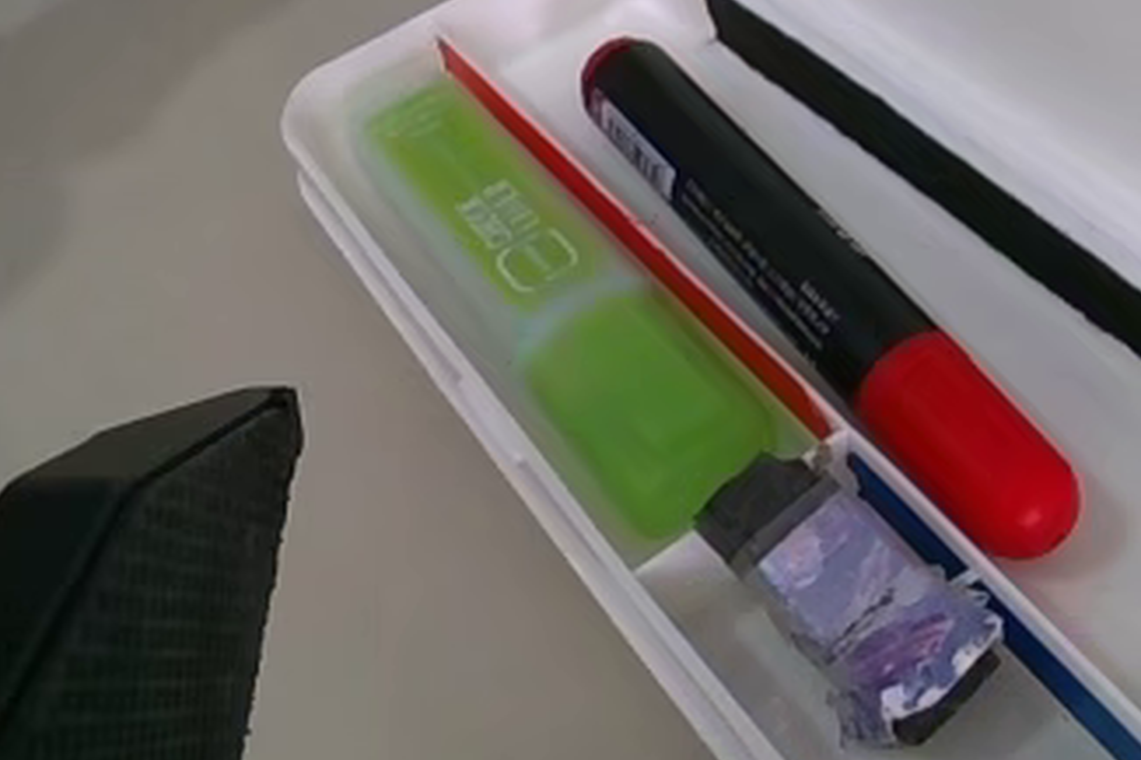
Planning a pinch grasp on the red marker at (901, 372): how wide is it? Tell me briefly.
=> I'd estimate 1.8 centimetres.
How far off is the lime-green marker at (659, 418) from the red marker at (901, 372)? Tell me briefly.
=> approx 3.7 centimetres
Give me the depth of the red marker at (901, 372). Tell me briefly.
=> Estimated at 20.2 centimetres.
